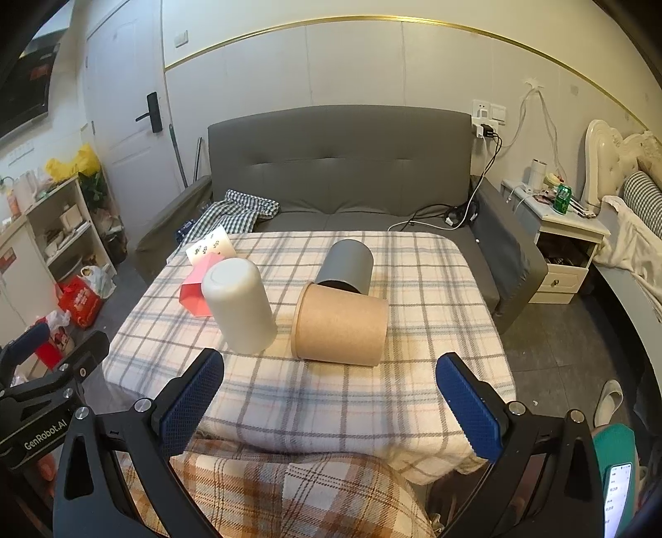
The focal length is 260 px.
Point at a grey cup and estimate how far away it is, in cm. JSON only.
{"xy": [348, 267], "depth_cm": 31.1}
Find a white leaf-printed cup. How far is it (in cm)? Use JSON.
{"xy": [211, 246], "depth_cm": 40.6}
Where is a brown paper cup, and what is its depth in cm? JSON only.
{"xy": [339, 327], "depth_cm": 23.6}
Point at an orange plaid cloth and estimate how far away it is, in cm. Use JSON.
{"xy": [290, 488], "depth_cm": 14.9}
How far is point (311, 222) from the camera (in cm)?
99.0
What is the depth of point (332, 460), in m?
0.185
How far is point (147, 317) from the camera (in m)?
0.347
